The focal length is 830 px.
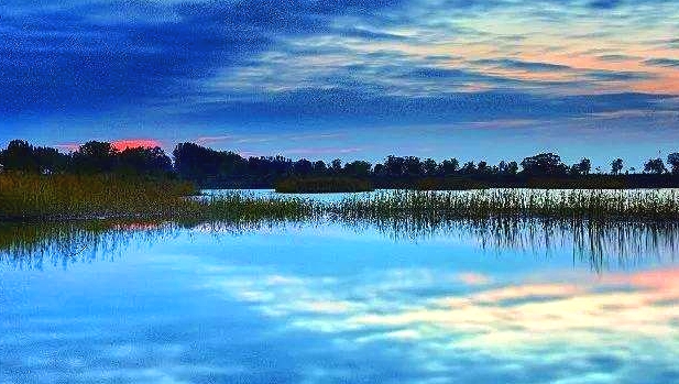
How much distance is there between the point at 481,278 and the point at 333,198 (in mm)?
26920

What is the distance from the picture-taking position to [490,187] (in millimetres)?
54985

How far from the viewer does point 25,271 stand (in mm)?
10947

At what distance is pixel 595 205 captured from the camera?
799 inches

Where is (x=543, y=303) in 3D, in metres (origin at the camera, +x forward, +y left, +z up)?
(8.58, -2.11, -1.15)

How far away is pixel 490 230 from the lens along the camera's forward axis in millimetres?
18452

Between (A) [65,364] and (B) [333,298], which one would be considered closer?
(A) [65,364]

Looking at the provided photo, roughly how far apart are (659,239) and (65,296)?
11.4 m

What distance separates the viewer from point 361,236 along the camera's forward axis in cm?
1736

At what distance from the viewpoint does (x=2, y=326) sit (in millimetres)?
7101

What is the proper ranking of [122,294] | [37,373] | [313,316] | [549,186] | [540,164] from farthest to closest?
1. [540,164]
2. [549,186]
3. [122,294]
4. [313,316]
5. [37,373]

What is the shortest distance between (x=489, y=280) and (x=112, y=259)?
19.0ft

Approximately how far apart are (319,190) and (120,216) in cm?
2677

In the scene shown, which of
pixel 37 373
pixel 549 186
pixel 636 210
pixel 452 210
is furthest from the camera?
pixel 549 186

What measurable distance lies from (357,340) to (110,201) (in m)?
17.3

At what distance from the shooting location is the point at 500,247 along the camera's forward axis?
48.5 ft

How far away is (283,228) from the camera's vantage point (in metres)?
19.9

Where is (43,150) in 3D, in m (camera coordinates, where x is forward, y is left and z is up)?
(53.45, 19.15, 2.70)

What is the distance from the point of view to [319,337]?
6.73 meters

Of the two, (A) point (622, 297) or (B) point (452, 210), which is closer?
(A) point (622, 297)

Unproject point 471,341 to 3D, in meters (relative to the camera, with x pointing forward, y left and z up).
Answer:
(6.53, -1.04, -1.18)

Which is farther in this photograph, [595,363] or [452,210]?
[452,210]

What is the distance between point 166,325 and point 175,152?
61.8 meters
